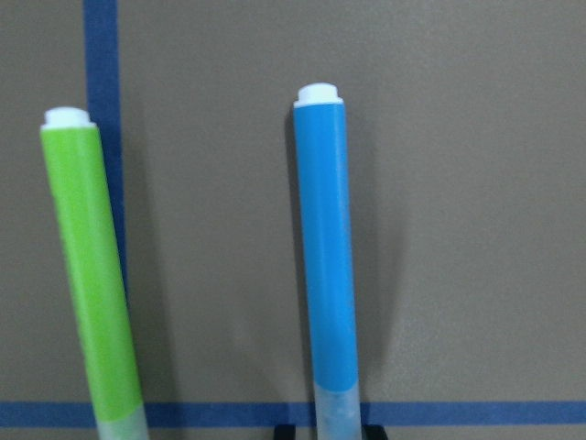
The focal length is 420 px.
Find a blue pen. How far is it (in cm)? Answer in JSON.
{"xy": [325, 256], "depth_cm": 13.2}
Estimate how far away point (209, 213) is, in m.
0.141
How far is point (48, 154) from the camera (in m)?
0.121
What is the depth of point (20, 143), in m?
0.134
